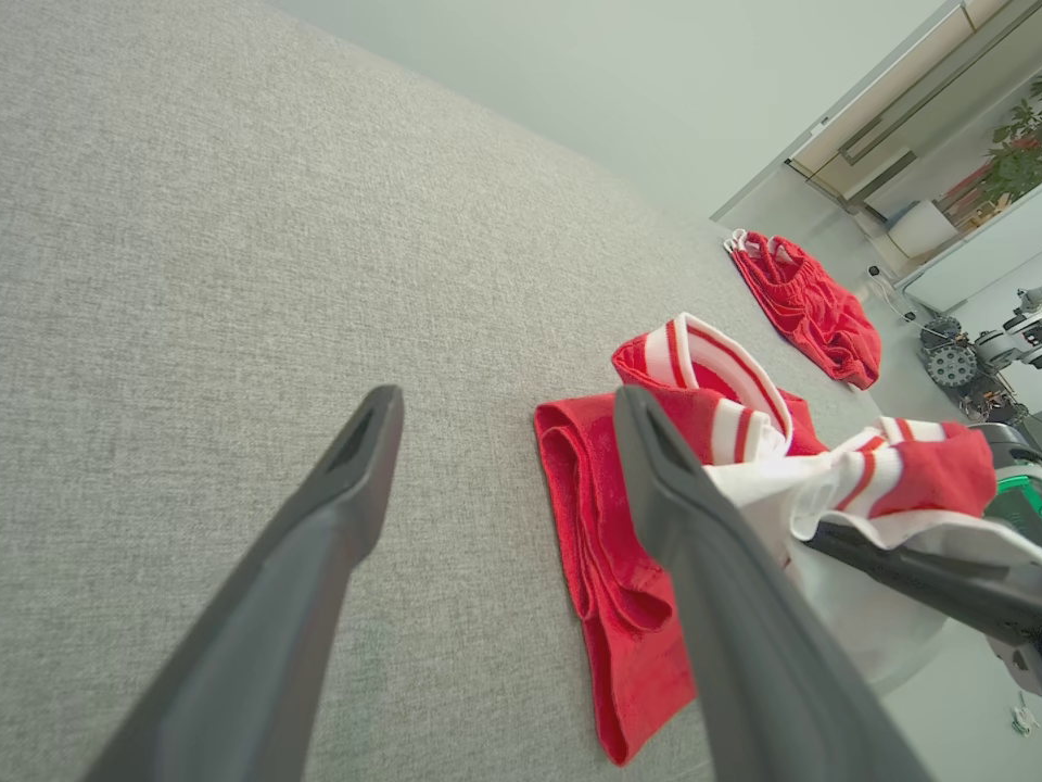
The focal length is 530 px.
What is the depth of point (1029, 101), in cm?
309.8
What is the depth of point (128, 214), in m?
0.179
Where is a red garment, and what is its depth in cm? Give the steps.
Location: (811, 307)
Edges: (739, 241), (878, 371)
Size in pixels = sqrt((878 - 739)^2 + (371 - 241)^2) = 190 px
True size ≈ 18.5 cm
Depth = focal length * true size / size in pixels = 530 * 18.5 / 190 = 51.6 cm
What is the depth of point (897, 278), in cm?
308.7
